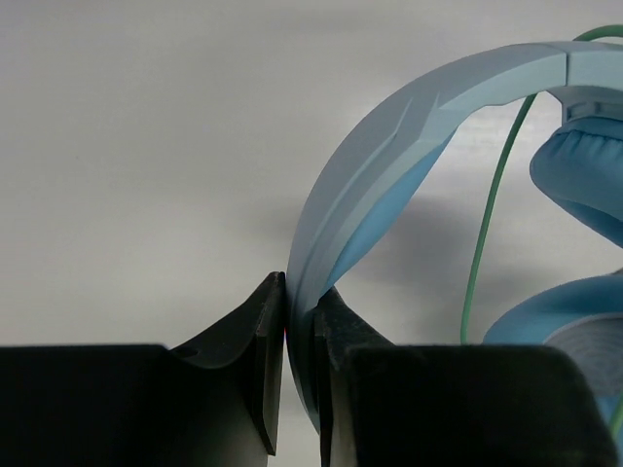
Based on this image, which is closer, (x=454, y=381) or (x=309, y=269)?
(x=454, y=381)

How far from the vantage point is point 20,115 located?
1.049 feet

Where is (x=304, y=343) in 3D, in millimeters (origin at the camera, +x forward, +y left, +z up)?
(118, 3, -32)

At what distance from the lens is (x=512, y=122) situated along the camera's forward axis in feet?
0.999

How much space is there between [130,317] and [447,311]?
0.269 meters

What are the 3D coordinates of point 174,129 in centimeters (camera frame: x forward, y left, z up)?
(31.5, 11.6, 9.1)

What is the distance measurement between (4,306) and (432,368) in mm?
414

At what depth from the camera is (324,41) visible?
30.6 cm

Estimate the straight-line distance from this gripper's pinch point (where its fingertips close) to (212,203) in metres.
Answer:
0.192

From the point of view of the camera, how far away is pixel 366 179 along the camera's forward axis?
0.347 ft

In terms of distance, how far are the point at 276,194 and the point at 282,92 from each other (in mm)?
82

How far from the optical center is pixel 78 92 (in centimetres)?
31.6

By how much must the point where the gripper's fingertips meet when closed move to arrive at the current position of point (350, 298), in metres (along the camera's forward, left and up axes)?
(0.169, -0.036, -0.033)

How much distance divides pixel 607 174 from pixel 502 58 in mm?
56

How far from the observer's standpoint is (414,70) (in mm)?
305

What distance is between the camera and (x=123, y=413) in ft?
0.105

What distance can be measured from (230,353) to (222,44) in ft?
0.997

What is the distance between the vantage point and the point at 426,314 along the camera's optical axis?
0.317 metres

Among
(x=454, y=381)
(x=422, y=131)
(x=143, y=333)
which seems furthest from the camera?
(x=143, y=333)

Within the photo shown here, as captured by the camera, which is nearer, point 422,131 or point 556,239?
point 422,131

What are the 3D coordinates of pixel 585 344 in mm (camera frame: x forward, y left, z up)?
(173, -125, -49)

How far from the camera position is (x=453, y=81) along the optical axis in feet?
0.342

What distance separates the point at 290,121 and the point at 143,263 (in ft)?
0.566

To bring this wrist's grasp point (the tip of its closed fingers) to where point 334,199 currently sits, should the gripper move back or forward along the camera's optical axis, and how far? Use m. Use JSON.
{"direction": "back", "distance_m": 0.039}

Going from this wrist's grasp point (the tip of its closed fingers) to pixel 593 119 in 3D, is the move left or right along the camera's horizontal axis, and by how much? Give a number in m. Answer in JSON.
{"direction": "right", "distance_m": 0.099}

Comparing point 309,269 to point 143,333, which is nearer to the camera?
point 309,269

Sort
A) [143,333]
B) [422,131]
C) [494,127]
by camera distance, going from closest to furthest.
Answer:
[422,131]
[494,127]
[143,333]
